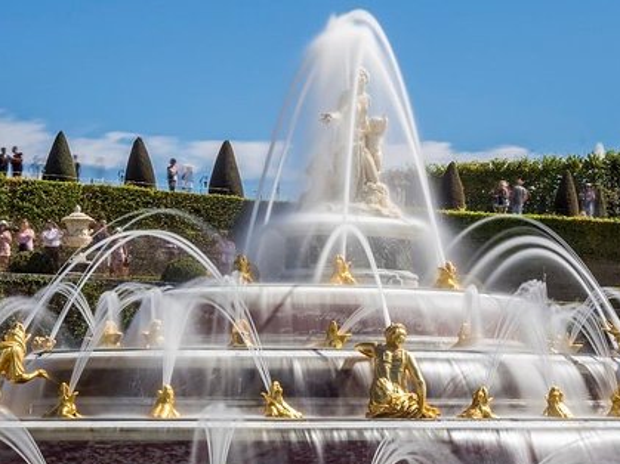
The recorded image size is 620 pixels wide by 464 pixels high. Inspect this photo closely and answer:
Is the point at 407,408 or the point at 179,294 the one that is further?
the point at 179,294

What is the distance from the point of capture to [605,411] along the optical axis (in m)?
19.6

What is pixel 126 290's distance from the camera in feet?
112

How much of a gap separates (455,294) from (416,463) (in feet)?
25.9

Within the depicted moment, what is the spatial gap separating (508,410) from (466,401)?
0.82 m

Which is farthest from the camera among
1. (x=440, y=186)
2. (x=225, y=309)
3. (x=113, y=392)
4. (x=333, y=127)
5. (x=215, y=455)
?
(x=440, y=186)

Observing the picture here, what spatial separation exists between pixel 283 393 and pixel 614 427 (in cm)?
450

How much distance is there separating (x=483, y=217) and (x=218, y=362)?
30.3 metres

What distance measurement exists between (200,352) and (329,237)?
974 cm

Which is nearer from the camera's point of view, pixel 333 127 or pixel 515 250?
pixel 333 127

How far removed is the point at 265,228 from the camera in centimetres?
2824

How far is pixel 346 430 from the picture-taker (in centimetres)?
1493

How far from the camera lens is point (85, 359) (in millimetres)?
18093

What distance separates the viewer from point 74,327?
1371 inches

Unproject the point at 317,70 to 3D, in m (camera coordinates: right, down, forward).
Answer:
(0.18, -3.90, 30.40)

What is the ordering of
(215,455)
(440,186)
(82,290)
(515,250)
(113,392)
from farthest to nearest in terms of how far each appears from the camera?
(440,186) → (515,250) → (82,290) → (113,392) → (215,455)

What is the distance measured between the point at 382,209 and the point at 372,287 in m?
6.23

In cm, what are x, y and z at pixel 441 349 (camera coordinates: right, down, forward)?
(206, 184, 1960)

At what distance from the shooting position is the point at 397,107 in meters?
30.0

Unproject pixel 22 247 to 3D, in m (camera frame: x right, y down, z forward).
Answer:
(-8.72, 0.47, 38.32)

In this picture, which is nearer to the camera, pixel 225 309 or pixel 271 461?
pixel 271 461

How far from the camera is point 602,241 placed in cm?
4661

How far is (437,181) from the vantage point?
5705 cm
